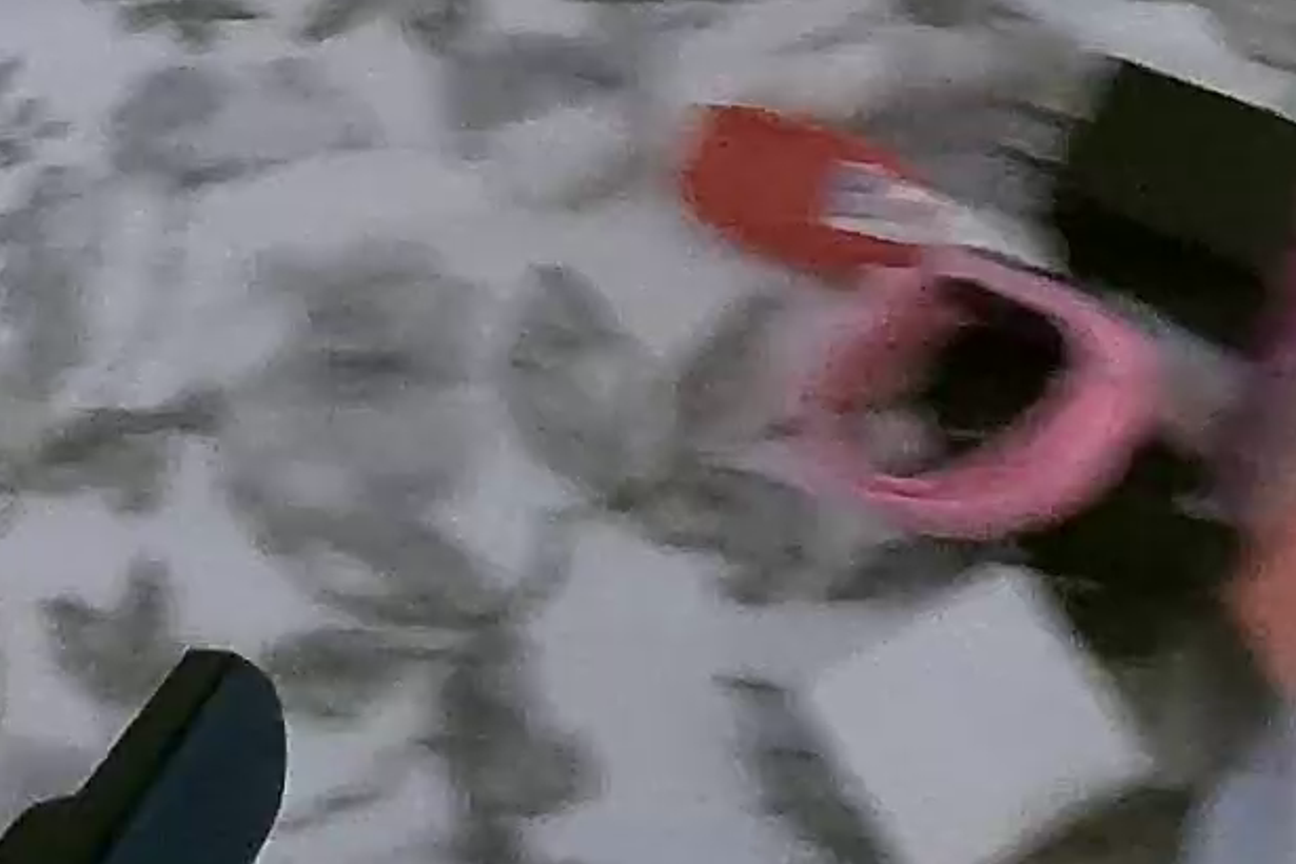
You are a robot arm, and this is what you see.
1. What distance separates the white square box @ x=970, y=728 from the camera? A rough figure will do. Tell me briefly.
That's 193 millimetres.
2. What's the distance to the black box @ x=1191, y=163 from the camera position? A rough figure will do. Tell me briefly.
Somewhere near 240 millimetres.
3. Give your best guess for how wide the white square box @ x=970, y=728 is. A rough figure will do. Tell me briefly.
Approximately 43 millimetres.
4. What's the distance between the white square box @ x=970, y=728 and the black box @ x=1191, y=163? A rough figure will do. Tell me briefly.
Just about 115 millimetres.
